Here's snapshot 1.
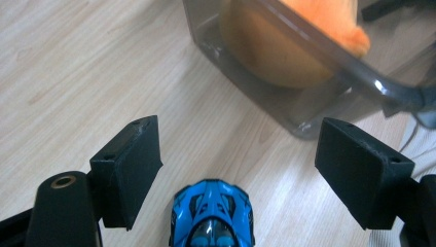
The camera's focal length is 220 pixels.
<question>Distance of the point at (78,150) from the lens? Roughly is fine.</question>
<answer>22 cm</answer>
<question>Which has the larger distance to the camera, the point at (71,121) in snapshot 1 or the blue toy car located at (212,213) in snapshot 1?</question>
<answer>the point at (71,121) in snapshot 1</answer>
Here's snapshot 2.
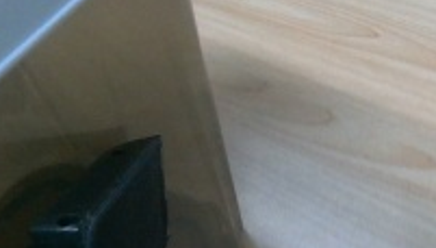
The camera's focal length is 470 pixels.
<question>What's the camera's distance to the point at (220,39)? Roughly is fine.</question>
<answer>28 cm</answer>
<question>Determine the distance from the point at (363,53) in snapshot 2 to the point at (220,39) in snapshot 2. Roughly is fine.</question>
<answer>8 cm</answer>
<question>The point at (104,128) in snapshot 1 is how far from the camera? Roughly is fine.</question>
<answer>23 cm</answer>
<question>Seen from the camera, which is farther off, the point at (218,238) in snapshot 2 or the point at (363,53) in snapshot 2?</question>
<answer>the point at (363,53) in snapshot 2</answer>
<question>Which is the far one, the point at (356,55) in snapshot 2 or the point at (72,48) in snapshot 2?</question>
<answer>the point at (356,55) in snapshot 2</answer>
